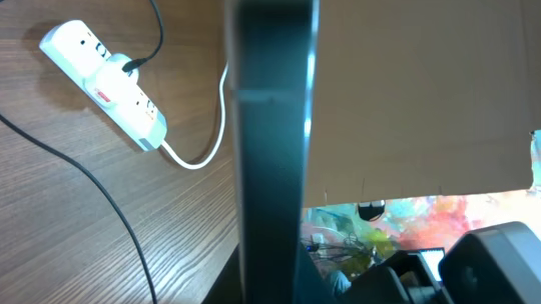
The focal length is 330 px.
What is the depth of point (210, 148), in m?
0.682
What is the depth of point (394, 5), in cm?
80.3
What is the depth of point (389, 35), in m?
0.826
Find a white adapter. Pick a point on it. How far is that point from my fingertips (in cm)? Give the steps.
Where the fingertips would meet: pixel (269, 257), depth ≈ 9.5 cm
White adapter: pixel (70, 45), depth ≈ 39.3 cm
Ahead = object depth − fingertip depth = 39.3 − 9.5 = 29.8 cm
Right of the fingertips ≈ -24.6 cm
Down from the fingertips ≈ -15.3 cm
Total distance = √(ahead² + right² + down²) = √(29.8² + (-24.6)² + (-15.3)²) = 41.6 cm
